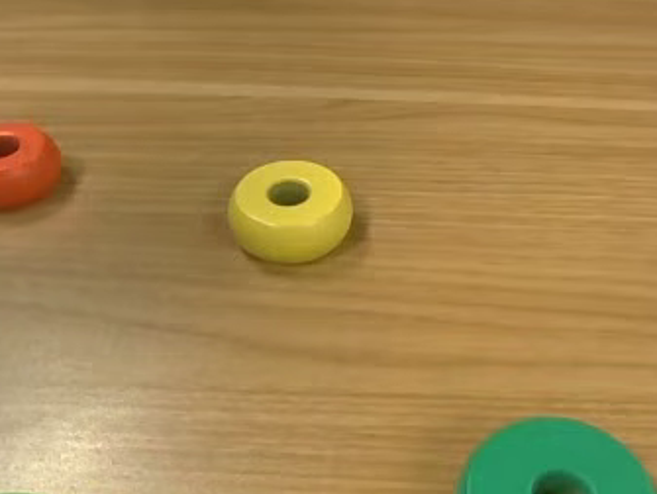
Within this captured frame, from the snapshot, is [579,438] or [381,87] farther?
[381,87]

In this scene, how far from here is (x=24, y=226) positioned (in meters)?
0.33

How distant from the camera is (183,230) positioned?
1.064ft

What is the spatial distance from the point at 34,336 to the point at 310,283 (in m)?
0.10

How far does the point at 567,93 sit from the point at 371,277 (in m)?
0.17

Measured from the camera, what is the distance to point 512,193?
1.094ft

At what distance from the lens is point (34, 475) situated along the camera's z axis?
240 millimetres

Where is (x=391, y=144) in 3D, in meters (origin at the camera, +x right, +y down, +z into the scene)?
(0.030, -0.049, 0.365)

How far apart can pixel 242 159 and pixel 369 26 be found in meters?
0.14

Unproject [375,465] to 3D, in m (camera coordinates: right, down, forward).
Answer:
(0.015, 0.068, 0.234)

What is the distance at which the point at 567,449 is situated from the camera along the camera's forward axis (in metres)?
0.21

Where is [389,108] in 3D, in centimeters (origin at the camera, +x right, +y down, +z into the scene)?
(3.1, -6.9, 38.8)

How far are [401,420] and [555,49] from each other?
27.0 cm

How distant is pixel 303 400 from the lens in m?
0.26

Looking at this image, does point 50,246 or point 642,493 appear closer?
point 642,493

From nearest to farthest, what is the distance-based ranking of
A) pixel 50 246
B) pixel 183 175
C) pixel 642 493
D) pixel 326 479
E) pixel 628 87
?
pixel 642 493
pixel 326 479
pixel 50 246
pixel 183 175
pixel 628 87

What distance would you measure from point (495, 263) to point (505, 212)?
3.3cm

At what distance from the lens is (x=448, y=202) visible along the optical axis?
33.1 cm

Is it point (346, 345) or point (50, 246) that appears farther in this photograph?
point (50, 246)

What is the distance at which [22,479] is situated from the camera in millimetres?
239

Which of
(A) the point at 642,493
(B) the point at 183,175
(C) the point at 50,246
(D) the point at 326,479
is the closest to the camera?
(A) the point at 642,493

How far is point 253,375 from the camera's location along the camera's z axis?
0.26 meters

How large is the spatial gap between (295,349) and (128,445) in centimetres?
6.3
